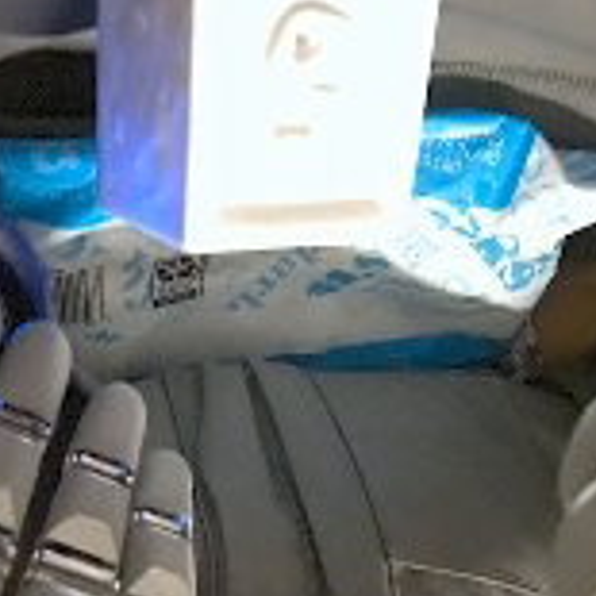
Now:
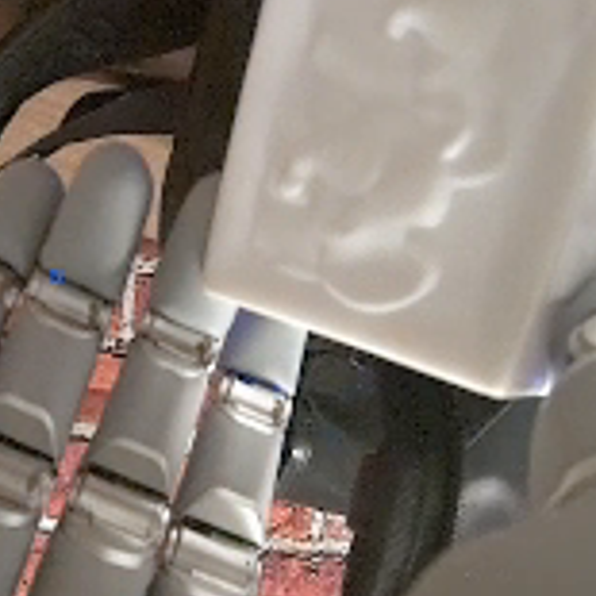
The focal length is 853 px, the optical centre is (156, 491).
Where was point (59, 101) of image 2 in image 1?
out of view
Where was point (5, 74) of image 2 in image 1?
out of view
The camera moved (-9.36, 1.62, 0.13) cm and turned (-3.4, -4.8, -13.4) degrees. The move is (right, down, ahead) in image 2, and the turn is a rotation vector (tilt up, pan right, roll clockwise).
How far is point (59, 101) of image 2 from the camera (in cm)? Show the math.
Same point in image 1: out of view, so can't triangulate
Depth by eye ≈ 46.4 cm
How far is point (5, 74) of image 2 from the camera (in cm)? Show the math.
Same point in image 1: out of view, so can't triangulate
Depth by eye ≈ 41.1 cm
